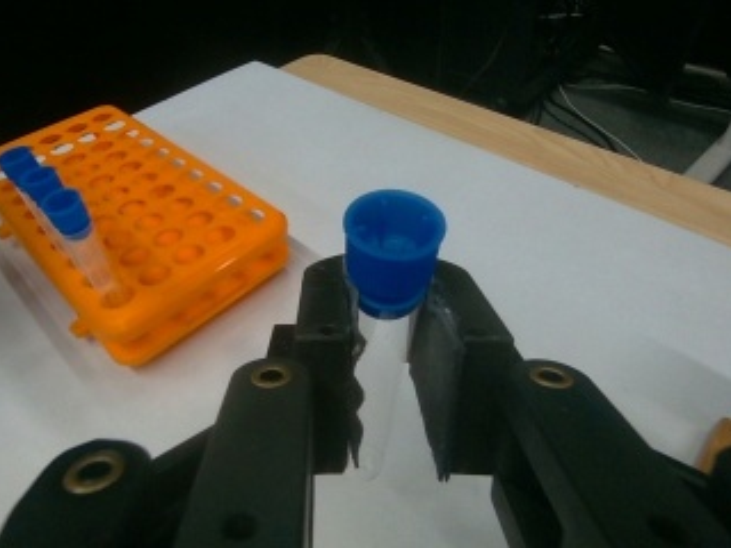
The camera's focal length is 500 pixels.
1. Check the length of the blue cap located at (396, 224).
19 mm.
